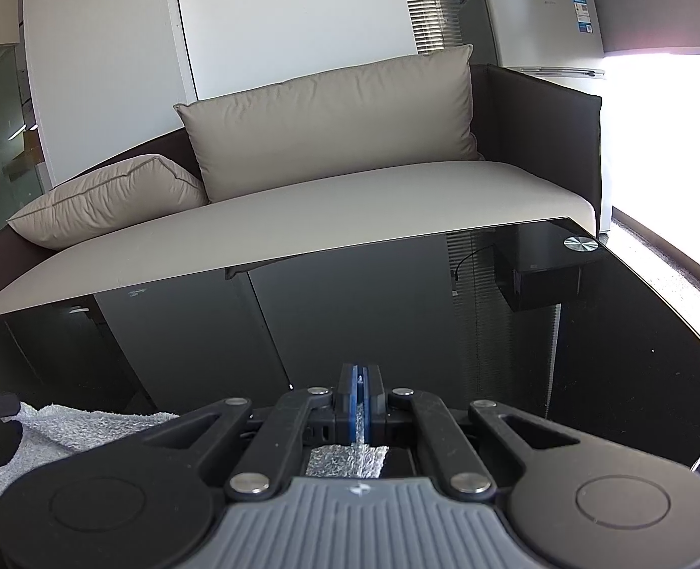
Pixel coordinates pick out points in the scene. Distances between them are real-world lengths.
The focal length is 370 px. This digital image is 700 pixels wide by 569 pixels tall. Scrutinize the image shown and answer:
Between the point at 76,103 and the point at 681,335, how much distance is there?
2170 millimetres

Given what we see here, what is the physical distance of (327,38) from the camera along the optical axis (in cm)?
117.9

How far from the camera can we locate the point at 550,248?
341 mm

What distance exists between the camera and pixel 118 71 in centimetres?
125.7

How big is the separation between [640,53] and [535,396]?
1256 mm

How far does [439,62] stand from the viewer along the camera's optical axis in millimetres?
946

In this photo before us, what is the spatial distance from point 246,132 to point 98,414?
101.8 cm

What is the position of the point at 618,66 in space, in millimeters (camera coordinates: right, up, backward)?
(941, 778, -895)

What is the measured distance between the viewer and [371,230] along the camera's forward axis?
0.600 meters

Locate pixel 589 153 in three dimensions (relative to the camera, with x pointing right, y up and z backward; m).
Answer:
(0.429, 0.237, -0.544)

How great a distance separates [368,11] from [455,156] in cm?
67.2

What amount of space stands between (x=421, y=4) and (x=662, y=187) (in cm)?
129.1

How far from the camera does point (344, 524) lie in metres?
0.048

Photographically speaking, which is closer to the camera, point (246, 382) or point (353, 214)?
point (246, 382)

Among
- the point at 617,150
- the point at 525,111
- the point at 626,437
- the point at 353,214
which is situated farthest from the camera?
the point at 617,150

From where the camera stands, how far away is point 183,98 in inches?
51.69

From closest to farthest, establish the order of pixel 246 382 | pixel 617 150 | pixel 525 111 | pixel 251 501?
1. pixel 251 501
2. pixel 246 382
3. pixel 525 111
4. pixel 617 150

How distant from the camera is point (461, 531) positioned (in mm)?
45

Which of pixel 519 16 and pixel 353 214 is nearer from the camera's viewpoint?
pixel 353 214

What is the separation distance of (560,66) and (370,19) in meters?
0.706

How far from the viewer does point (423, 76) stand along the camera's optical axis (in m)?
0.956

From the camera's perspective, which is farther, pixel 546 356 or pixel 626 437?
pixel 546 356

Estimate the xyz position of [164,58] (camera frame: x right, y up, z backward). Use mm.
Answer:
(-797, 962, -1235)
